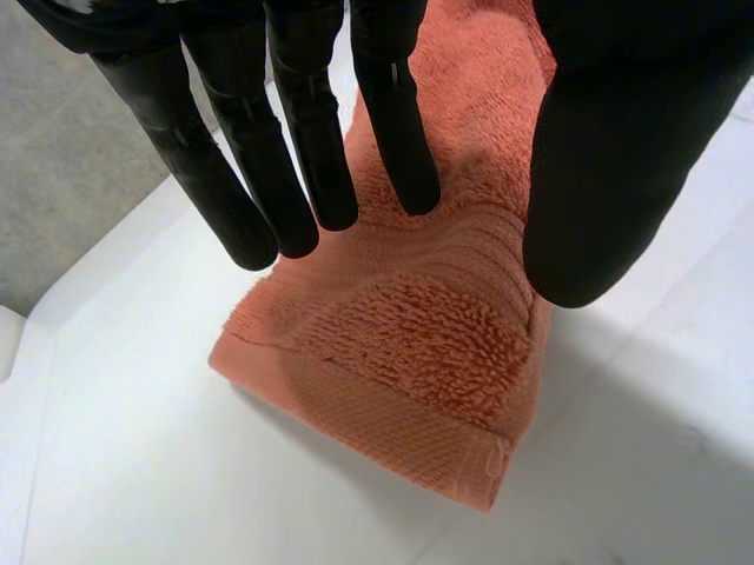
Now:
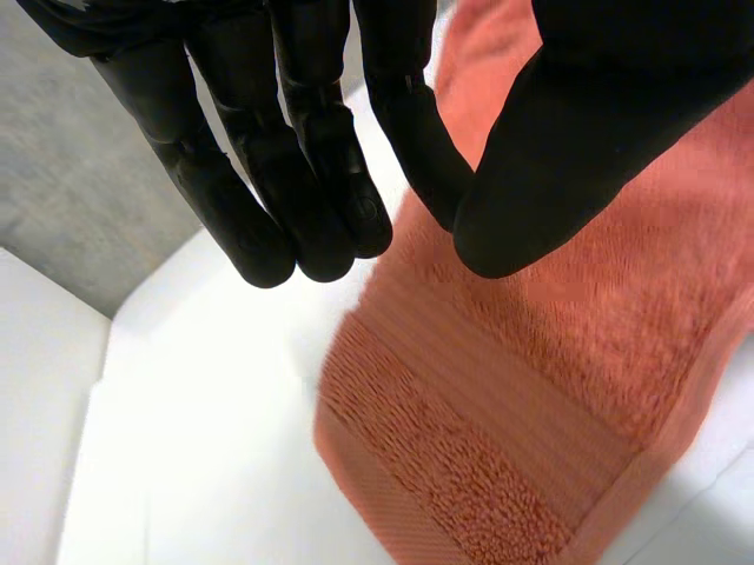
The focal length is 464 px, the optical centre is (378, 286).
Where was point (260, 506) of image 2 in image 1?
[138, 498]
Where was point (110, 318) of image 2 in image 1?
[24, 316]
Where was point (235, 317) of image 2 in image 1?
[140, 309]
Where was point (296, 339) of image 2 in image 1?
[191, 328]
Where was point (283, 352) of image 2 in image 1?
[178, 342]
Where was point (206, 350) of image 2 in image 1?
[109, 343]
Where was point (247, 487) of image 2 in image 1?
[129, 480]
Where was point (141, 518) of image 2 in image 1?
[25, 520]
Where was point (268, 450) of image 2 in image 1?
[152, 441]
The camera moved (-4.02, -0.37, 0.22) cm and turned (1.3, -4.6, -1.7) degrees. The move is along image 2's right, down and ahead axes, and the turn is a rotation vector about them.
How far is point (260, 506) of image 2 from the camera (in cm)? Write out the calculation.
In image 1: (138, 498)
Lens distortion: small
With the camera's turn undone = (138, 498) rotated by (-1.3, 4.6, 1.7) degrees = (175, 496)
Parallax in x = 175 - 260 = -85 px
Pixels from centre = 175 - 378 = -203 px
Depth = (focal length * move right - pixels from centre * move ahead) / parallax = (464 * (-4.02) - (-203) * 0.22) / (-85) = (-1865.28 - (-44.66)) / (-85) = -1820.62 / (-85) = 21.4 cm
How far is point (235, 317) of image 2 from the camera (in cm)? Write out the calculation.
In image 1: (140, 309)
Lens distortion: small
With the camera's turn undone = (140, 309) rotated by (-1.3, 4.6, 1.7) degrees = (184, 312)
Parallax in x = 184 - 235 = -51 px
Pixels from centre = 184 - 378 = -194 px
Depth = (focal length * move right - pixels from centre * move ahead) / parallax = (464 * (-4.02) - (-194) * 0.22) / (-51) = (-1865.28 - (-42.68)) / (-51) = -1822.6 / (-51) = 35.7 cm
